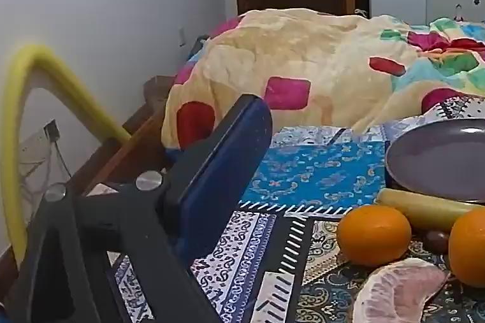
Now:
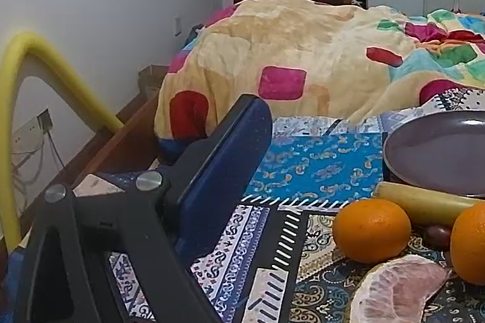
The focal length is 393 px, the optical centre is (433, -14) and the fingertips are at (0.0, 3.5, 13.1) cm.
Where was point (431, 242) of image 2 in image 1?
[431, 246]
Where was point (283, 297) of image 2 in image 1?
[290, 298]
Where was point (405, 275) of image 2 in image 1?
[406, 277]
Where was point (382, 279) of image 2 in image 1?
[383, 282]
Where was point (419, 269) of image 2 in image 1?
[418, 272]
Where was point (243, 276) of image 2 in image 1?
[251, 279]
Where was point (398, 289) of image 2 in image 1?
[399, 290]
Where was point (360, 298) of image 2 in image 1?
[362, 299]
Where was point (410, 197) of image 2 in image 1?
[410, 203]
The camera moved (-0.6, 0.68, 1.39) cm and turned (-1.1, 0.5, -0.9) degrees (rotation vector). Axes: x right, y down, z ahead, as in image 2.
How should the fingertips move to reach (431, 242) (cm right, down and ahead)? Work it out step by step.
In image 1: (431, 246)
Lens distortion: too large to triangulate
Estimated depth ~ 27.5 cm
Right of the camera ~ -0.2 cm
Down from the camera ~ 21.2 cm
From the fingertips = (right, down, depth) - fingertips = (-0.2, 21.2, 27.5) - (0.0, 3.5, 13.1) = (-0.2, 17.7, 14.4) cm
Between the fingers? no
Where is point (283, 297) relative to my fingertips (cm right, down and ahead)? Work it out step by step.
In image 1: (290, 298)
Lens distortion: too large to triangulate
Estimated depth ~ 20.1 cm
Right of the camera ~ -10.8 cm
Down from the camera ~ 22.5 cm
From the fingertips = (right, down, depth) - fingertips = (-10.8, 22.5, 20.1) - (0.0, 3.5, 13.1) = (-10.8, 19.0, 7.0) cm
Between the fingers? no
